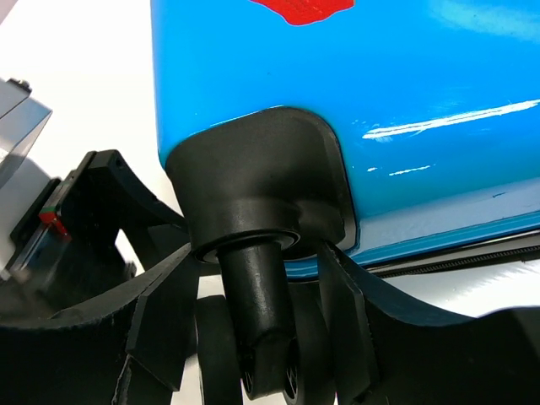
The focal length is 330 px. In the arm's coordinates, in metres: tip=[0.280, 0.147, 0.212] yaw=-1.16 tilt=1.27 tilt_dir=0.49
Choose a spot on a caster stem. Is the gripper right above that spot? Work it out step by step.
Caster stem: at (258, 329)
Spot straight below the gripper: (259, 248)
Error right in the picture ≈ 0.006 m
Error up in the picture ≈ -0.035 m
Picture right, in the arm's axes = (cos(yaw), sin(yaw)) = (cos(-1.16), sin(-1.16)) = (0.399, -0.917)
Picture up, in the arm's axes = (-sin(yaw), cos(yaw)) = (0.917, 0.399)
Move = error right · picture right + error up · picture up = 0.006 · (0.399, -0.917) + (-0.035) · (0.917, 0.399) = (-0.030, -0.019) m
New position = tip + move = (0.280, 0.147) + (-0.030, -0.019) = (0.250, 0.128) m
Distance to move = √((-0.030)² + (-0.019)²) = 0.036 m
Lined up (within 0.02 m)? 0.036 ≥ 0.02, so no
